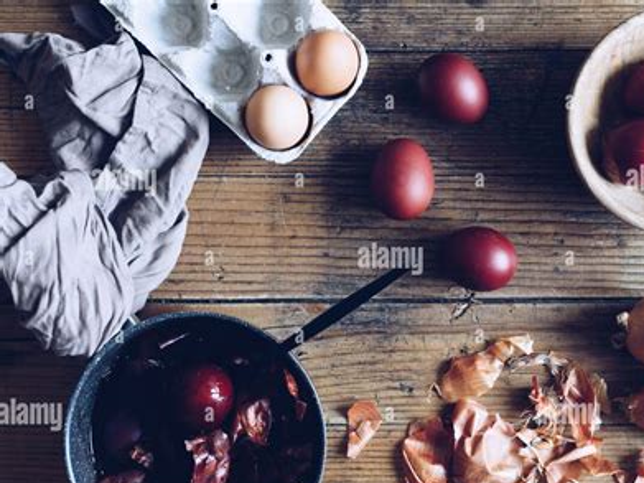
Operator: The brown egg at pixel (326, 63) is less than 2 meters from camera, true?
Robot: yes
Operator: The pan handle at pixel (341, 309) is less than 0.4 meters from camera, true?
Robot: no
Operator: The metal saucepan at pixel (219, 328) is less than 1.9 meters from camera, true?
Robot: yes
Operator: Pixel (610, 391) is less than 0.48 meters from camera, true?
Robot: no
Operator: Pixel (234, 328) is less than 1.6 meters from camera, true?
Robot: yes
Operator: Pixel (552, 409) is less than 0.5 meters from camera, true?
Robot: no
